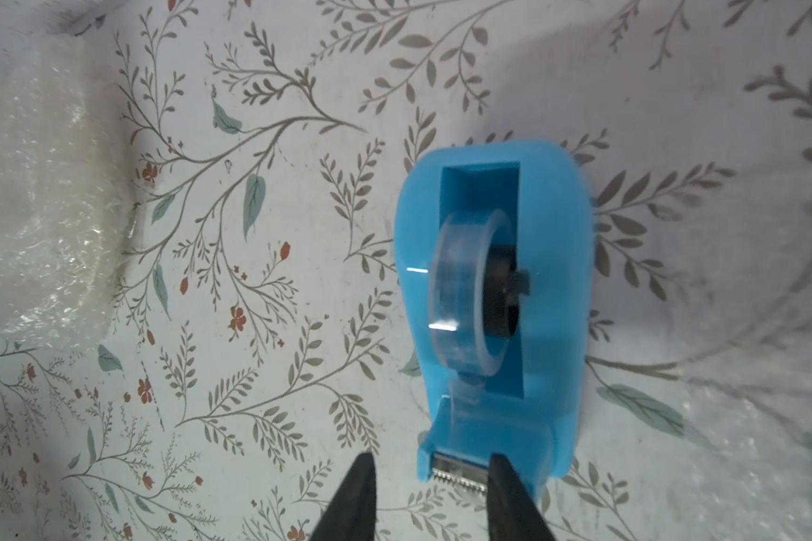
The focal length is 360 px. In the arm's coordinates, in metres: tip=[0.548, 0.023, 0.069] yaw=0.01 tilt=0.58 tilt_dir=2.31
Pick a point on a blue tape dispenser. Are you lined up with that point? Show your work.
Blue tape dispenser: at (515, 368)
Spot straight below the gripper: (449, 455)
Offset right in the image: about 0.016 m
Offset up in the image: about 0.022 m
Image right, in the arm's axes = (cos(yaw), sin(yaw)) = (cos(0.01), sin(0.01)) = (1.000, 0.010)
Image up, in the arm's axes = (-sin(yaw), cos(yaw)) = (-0.010, 1.000)
Move = offset right * image right + offset up * image up = 0.016 * (1.000, 0.010) + 0.022 * (-0.010, 1.000) = (0.016, 0.022) m
Target = tip + move = (0.548, 0.023) + (0.016, 0.022) = (0.564, 0.045) m
Length of the move = sqrt(0.016^2 + 0.022^2) = 0.027 m
Lined up (within 0.02 m)? 0.027 >= 0.02, so no
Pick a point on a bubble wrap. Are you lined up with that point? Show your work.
Bubble wrap: at (25, 188)
Spot straight below the gripper: (449, 455)
Offset right in the image: about -0.244 m
Offset up in the image: about 0.086 m
Image right, in the arm's axes = (cos(yaw), sin(yaw)) = (cos(0.01), sin(0.01)) = (1.000, 0.010)
Image up, in the arm's axes = (-sin(yaw), cos(yaw)) = (-0.010, 1.000)
Move = offset right * image right + offset up * image up = -0.244 * (1.000, 0.010) + 0.086 * (-0.010, 1.000) = (-0.245, 0.084) m
Target = tip + move = (0.548, 0.023) + (-0.245, 0.084) = (0.303, 0.107) m
Length of the move = sqrt((-0.245)^2 + 0.084^2) = 0.259 m
Lined up (within 0.02 m)? 0.259 >= 0.02, so no
